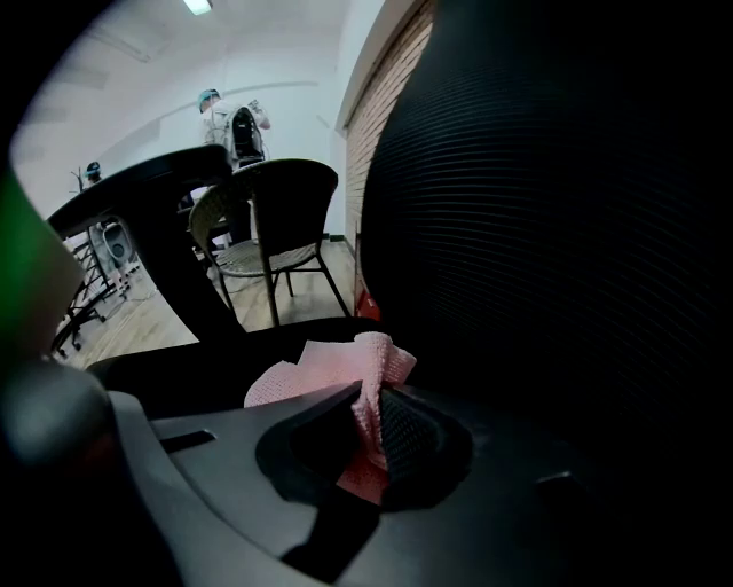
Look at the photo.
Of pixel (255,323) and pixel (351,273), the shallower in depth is pixel (255,323).
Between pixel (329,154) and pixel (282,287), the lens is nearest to pixel (282,287).
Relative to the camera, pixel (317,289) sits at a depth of 4.3 feet.
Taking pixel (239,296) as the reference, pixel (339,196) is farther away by 3.6 feet.
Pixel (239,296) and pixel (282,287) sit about 1.1 feet from each other.
